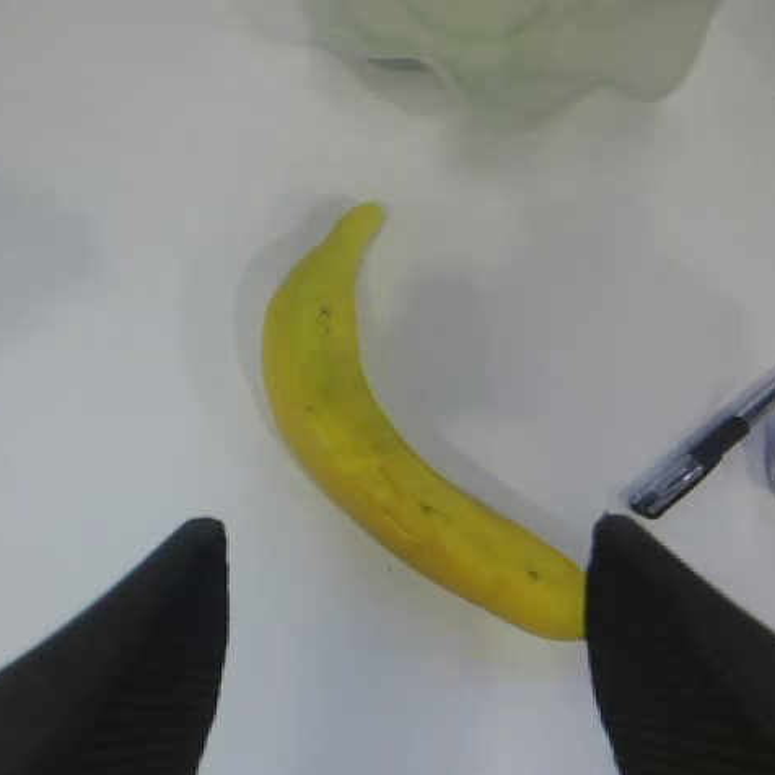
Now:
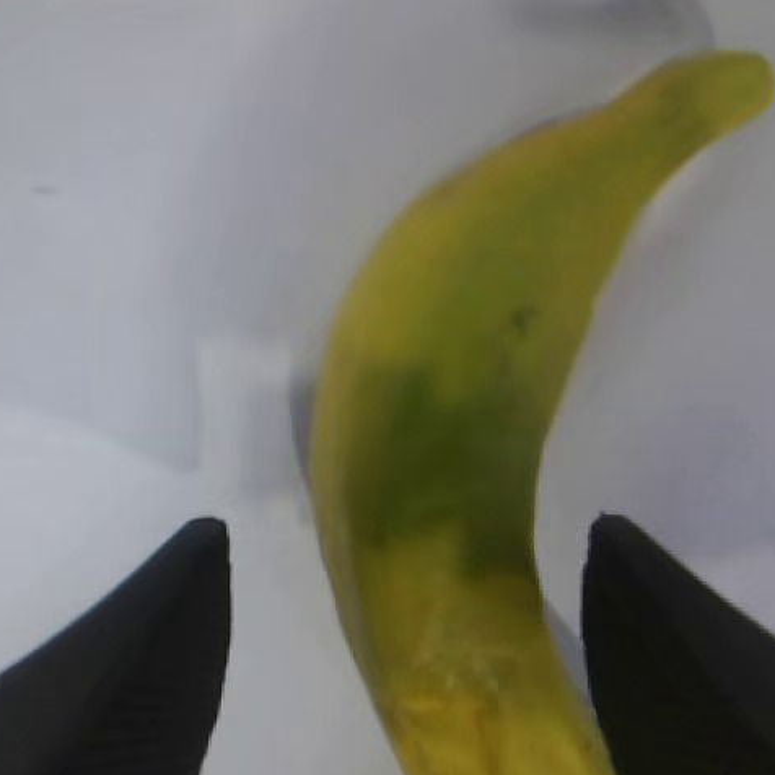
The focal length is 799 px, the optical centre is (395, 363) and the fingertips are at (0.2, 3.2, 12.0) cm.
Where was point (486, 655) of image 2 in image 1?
[370, 440]
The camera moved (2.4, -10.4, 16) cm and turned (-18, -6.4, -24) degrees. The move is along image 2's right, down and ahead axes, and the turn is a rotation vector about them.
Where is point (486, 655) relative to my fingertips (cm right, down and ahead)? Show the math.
Match in image 1: (370, 440)
Lens distortion: small
Corrected for the turn = (370, 440) rotated by (18, 6.4, 24) degrees = (481, 195)
Shift in y = 195 − 655 = -460 px
Pixels from centre = 195 − 363 = -168 px
Depth = (focal length × move down − pixels from centre × move ahead) ÷ shift = (799 × (-10.4) − (-168) × 16) ÷ (-460) = (-8309.6 − (-2688)) ÷ (-460) = -5621.6 ÷ (-460) = 12.2 cm
Right of the camera = (x − centre x) × depth ÷ focal length = (486 − 395) × 12.2 ÷ 799 = 1.4 cm
Down from the camera = (y − centre y) × depth ÷ focal length = (655 − 363) × 12.2 ÷ 799 = 4.5 cm
Offset = (right, down, depth) − fingertips = (1.4, 4.5, 12.2) − (0.2, 3.2, 12.0) = (1.2, 1.3, 0.2) cm
If I closed now, would that point be between the fingertips? maybe
